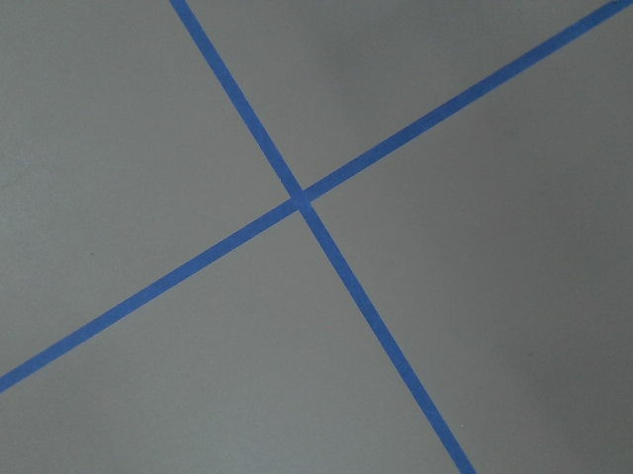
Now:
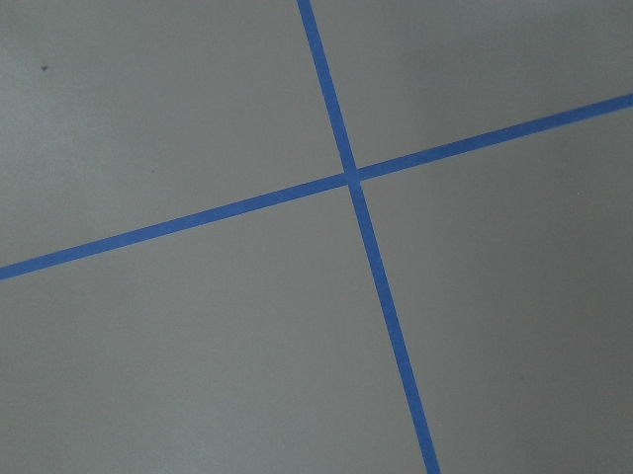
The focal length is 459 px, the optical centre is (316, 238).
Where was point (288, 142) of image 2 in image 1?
[224, 183]
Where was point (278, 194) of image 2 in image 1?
[230, 239]
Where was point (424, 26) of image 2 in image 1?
[329, 21]
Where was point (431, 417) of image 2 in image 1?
[451, 419]
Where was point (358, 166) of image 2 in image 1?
[304, 187]
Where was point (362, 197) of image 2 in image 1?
[317, 219]
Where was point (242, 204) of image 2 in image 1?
[196, 261]
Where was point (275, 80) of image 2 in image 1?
[191, 122]
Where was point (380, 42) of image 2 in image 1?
[288, 52]
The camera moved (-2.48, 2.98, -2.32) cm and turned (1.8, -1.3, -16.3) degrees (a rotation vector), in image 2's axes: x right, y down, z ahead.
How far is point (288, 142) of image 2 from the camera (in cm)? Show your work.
In image 1: (224, 183)
Lens distortion: small
Corrected for the turn = (224, 183) rotated by (-1.8, 1.3, 16.3) degrees = (252, 176)
Disparity in x = 252 − 288 = -36 px
Pixels from centre = 252 − 316 = -64 px
Depth = (focal length × move right − pixels from centre × move ahead) ÷ disparity = (459 × (-2.48) − (-64) × (-2.32)) ÷ (-36) = (-1138.32 − 148.48) ÷ (-36) = -1286.8 ÷ (-36) = 35.7 cm
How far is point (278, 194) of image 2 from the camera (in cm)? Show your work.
In image 1: (230, 239)
Lens distortion: small
Corrected for the turn = (230, 239) rotated by (-1.8, 1.3, 16.3) degrees = (242, 231)
Disparity in y = 231 − 194 = 37 px
Pixels from centre = 231 − 238 = -7 px
Depth = (focal length × move down − pixels from centre × move ahead) ÷ disparity = (459 × 2.98 − (-7) × (-2.32)) ÷ 37 = (1367.82 − 16.24) ÷ 37 = 1351.58 ÷ 37 = 36.5 cm
